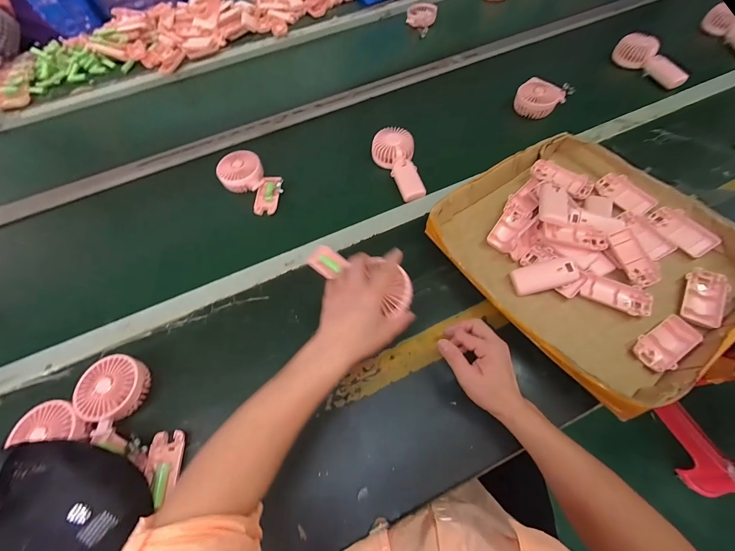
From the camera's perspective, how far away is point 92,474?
0.349 metres

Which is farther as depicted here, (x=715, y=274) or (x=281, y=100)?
(x=281, y=100)

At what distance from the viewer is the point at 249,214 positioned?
24.58 inches

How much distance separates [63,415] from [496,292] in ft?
2.120

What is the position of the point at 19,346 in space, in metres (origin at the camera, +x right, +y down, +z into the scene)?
(-0.636, 0.130, 0.574)

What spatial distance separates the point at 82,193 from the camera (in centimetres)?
67.4

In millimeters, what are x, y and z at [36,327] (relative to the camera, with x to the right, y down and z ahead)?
(-624, 98, 592)

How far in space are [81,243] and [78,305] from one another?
0.426ft

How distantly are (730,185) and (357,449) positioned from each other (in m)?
0.832

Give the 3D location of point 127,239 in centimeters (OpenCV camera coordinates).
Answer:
(-51.2, -7.7, 67.0)

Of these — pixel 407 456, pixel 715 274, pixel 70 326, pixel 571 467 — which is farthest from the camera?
pixel 70 326

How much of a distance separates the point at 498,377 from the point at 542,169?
16.66 inches

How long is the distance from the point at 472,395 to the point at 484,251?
10.09 inches

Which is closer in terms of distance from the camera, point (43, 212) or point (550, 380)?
point (550, 380)

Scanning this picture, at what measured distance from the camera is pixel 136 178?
68.8cm

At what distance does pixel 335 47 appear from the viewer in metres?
0.874

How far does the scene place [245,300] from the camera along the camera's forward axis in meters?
0.540

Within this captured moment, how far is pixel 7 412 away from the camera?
18.61 inches

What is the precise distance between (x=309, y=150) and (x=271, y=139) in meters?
0.095

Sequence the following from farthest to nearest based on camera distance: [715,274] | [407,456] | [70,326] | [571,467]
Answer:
[70,326] → [715,274] → [407,456] → [571,467]

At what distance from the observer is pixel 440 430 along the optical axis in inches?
16.78

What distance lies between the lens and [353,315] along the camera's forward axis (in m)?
0.382
